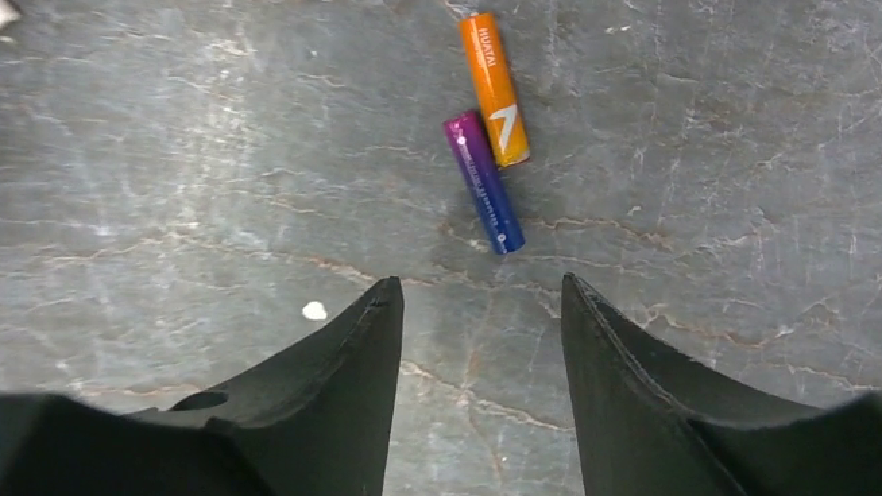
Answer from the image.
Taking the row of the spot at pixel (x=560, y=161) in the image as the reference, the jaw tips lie below it.
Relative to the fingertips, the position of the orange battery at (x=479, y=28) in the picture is higher.
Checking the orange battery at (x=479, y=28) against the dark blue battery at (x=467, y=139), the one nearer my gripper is the dark blue battery.
